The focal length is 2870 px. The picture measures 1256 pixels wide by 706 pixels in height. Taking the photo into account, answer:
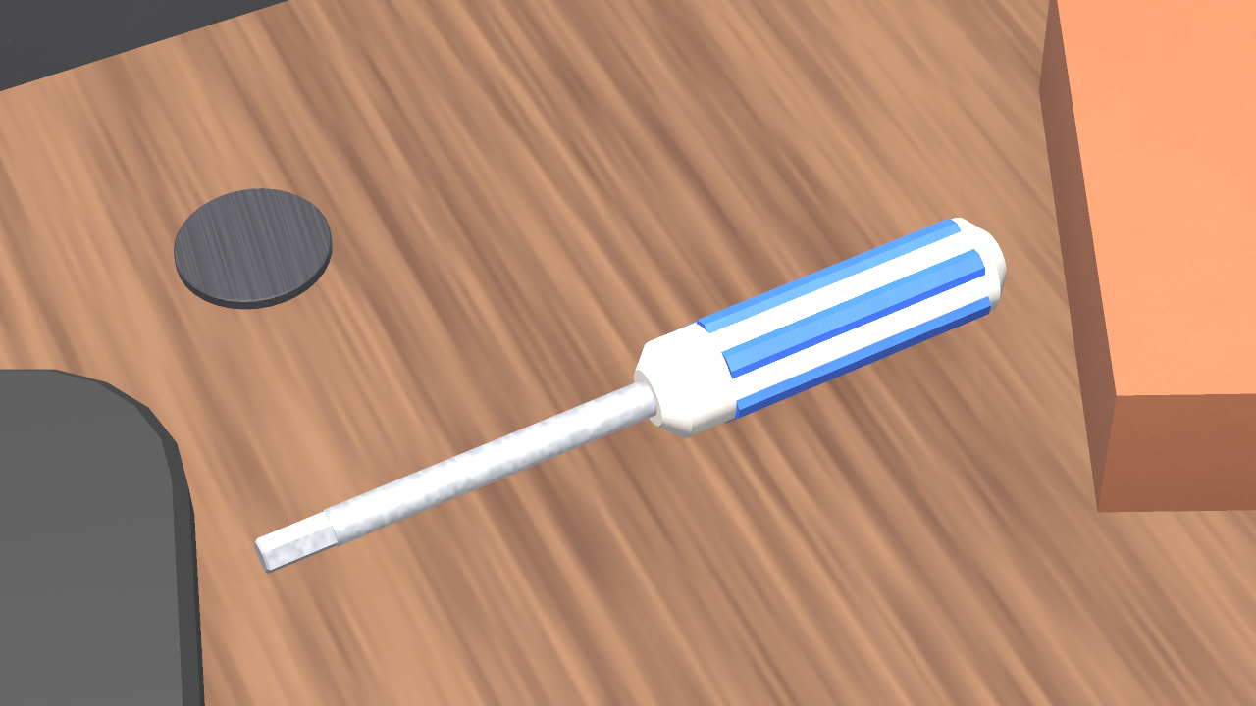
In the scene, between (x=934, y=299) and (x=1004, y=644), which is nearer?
(x=1004, y=644)

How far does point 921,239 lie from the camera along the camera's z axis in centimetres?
40.5

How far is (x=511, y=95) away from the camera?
44.9 cm

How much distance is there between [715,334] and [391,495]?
0.164 feet

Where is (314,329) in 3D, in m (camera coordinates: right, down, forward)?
(-0.046, -0.003, 0.417)

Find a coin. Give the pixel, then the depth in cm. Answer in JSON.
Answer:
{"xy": [252, 248], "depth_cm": 42.5}

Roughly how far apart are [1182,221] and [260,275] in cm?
13.3

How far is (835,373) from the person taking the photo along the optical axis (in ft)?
1.312

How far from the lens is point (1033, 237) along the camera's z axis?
0.426 metres

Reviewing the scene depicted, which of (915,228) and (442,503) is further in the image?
(915,228)

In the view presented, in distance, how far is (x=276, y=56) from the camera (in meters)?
0.456

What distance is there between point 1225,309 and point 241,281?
141 millimetres

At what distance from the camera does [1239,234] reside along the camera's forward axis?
0.392 meters

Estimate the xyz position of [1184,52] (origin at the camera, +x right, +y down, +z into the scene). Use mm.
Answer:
(81, -44, 417)

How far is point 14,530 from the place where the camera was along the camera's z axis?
0.380 m

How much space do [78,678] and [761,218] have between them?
0.127 meters

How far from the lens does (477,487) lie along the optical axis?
0.388m
